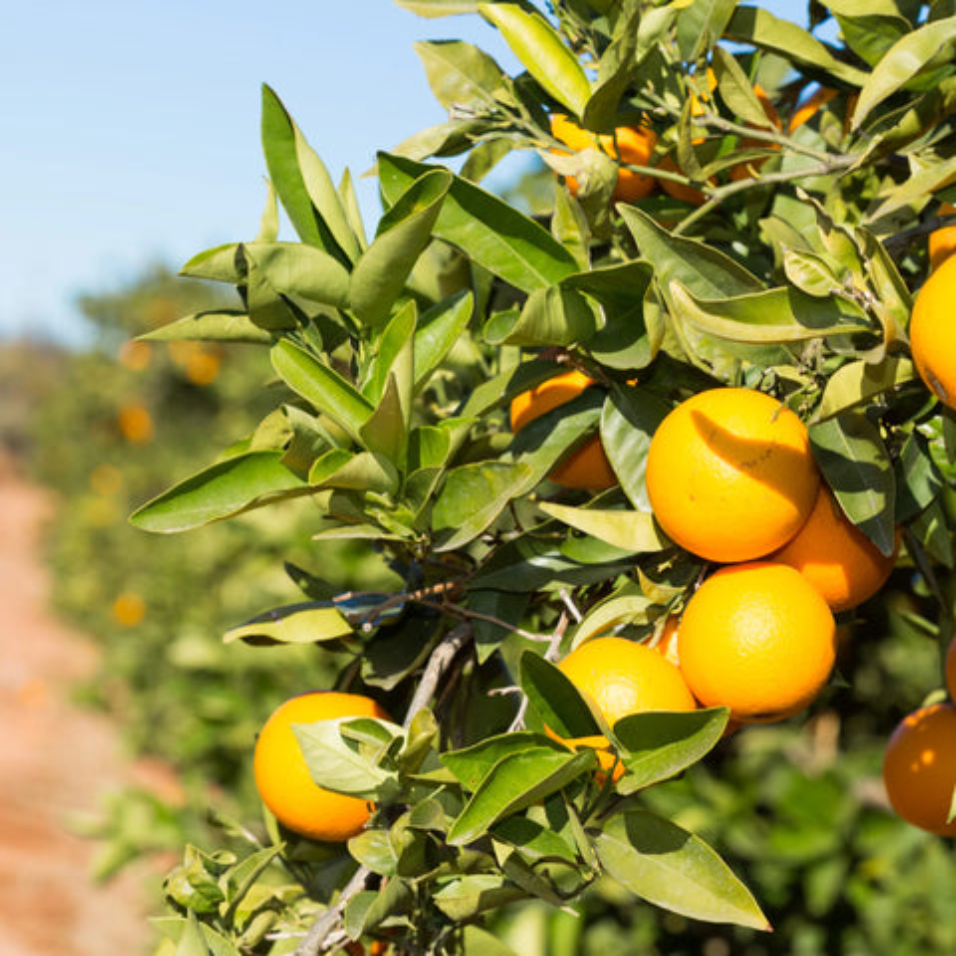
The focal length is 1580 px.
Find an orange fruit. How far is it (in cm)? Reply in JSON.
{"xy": [731, 475], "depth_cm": 69.4}
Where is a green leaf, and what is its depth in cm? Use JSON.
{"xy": [486, 230], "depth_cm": 74.7}
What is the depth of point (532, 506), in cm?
83.2
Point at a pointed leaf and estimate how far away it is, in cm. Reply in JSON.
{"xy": [771, 315], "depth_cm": 64.3}
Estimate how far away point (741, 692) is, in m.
0.71
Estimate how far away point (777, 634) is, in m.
0.71
